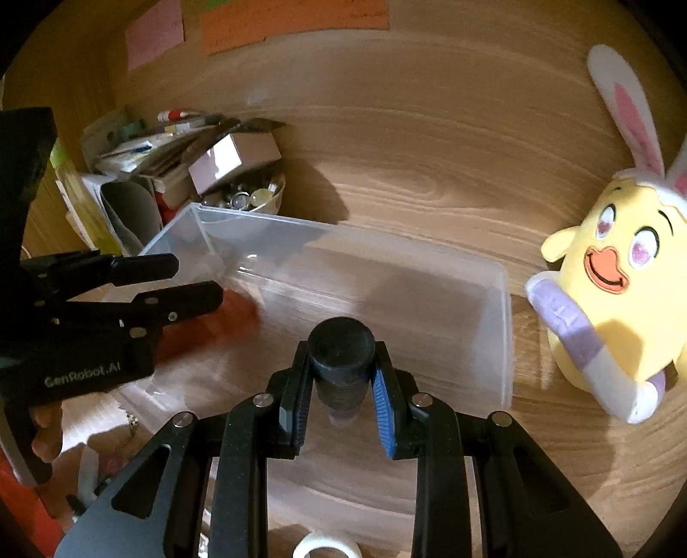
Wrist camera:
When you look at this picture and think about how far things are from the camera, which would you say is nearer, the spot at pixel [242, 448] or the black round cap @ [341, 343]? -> The spot at pixel [242, 448]
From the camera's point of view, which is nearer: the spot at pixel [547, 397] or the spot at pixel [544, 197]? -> The spot at pixel [547, 397]
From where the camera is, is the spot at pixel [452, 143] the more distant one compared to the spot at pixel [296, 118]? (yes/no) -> No
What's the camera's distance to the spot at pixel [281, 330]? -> 0.209 meters
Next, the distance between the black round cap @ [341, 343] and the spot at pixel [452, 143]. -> 0.204 meters
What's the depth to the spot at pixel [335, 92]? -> 0.198 meters
